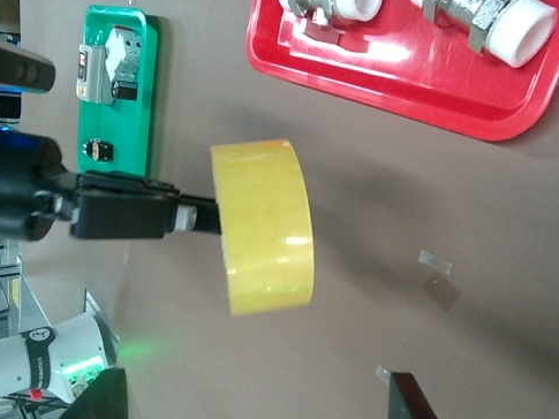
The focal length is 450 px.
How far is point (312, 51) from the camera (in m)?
0.467
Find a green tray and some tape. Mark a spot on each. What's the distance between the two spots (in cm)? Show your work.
Green tray: at (121, 122), depth ≈ 81.0 cm
Tape: at (259, 183), depth ≈ 27.7 cm
Difference across the image ≈ 32.9 cm
Depth difference = 81.0 - 27.7 = 53.3 cm
Straight-line distance = √(difference across the image² + depth difference²) = √(32.9² + 53.3²) = 62.6 cm
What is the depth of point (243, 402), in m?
0.613
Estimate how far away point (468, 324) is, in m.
0.371
